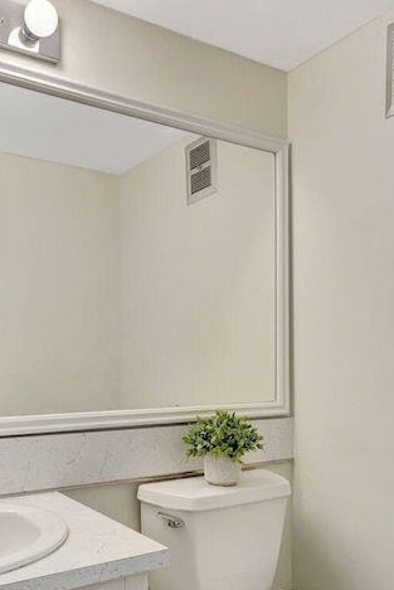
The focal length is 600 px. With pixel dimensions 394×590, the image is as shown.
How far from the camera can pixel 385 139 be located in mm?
1894

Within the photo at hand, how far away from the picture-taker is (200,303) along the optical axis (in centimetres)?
202

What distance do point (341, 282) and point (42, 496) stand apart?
3.77 ft

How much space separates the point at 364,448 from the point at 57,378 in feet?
3.19

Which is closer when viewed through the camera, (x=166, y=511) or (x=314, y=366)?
(x=166, y=511)

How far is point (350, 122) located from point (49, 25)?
0.96m

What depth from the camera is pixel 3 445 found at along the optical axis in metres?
1.48

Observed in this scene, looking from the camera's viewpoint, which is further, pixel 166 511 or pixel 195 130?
pixel 195 130

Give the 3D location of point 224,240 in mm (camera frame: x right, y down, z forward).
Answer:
(91, -176, 2098)

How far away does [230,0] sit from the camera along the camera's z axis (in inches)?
73.2

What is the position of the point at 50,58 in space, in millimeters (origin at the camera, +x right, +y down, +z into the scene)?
(-401, -634, 1701)

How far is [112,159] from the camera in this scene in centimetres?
184

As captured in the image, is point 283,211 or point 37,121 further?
point 283,211

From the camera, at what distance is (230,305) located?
2.09 meters

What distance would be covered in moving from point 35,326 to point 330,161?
111 cm

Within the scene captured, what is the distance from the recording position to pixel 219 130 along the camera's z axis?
2050 millimetres

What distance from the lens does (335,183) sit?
6.72 ft

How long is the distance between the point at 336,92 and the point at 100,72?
0.78m

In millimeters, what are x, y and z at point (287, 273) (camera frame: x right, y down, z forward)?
(317, -66, 2168)

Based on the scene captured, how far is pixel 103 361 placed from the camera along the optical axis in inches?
68.7

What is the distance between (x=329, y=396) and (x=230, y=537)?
59 centimetres
